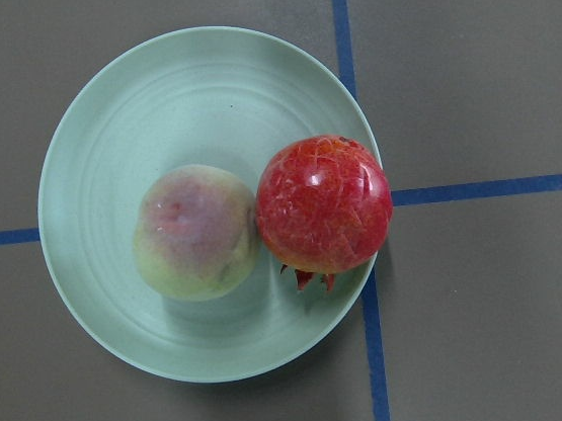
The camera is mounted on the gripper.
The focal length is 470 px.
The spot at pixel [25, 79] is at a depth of 35.9 centimetres.
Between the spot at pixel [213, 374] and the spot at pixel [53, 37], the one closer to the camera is the spot at pixel [213, 374].
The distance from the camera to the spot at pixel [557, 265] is 29.9 centimetres.
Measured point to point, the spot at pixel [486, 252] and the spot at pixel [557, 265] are 4.3 centimetres apart.
